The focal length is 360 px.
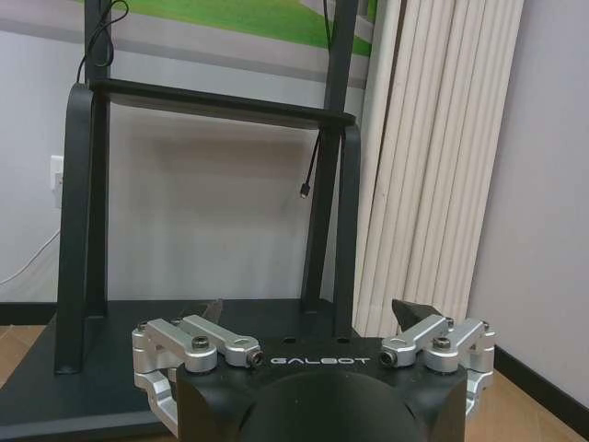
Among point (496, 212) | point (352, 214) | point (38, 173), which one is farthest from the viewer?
point (496, 212)

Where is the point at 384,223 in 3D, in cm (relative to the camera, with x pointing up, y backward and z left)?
(0.3, -93.4, -24.2)

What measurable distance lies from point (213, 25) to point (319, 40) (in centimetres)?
27.5

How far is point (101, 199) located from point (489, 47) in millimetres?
993

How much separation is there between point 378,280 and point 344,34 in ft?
2.021

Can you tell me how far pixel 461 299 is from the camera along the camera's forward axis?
1.041 m

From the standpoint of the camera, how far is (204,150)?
927mm

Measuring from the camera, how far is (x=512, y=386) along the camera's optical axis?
0.905 m

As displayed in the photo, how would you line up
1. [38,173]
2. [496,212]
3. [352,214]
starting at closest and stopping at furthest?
[352,214] < [38,173] < [496,212]

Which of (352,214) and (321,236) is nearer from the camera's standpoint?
(352,214)

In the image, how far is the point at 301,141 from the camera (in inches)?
38.72

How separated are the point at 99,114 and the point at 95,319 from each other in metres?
0.452

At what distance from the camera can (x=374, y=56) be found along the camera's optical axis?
0.899 meters

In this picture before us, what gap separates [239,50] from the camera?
2.951ft

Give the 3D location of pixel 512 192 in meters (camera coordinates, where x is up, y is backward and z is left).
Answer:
(0.084, -0.950, -0.588)

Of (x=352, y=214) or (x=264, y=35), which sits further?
(x=264, y=35)

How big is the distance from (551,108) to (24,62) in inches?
48.33

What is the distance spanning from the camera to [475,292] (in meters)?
1.058

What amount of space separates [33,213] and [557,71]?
4.276 feet

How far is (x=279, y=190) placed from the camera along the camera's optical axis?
39.25 inches

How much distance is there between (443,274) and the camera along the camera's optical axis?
1008mm

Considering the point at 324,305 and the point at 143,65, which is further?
the point at 324,305

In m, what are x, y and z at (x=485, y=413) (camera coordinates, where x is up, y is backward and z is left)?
(-0.418, -0.789, -0.430)
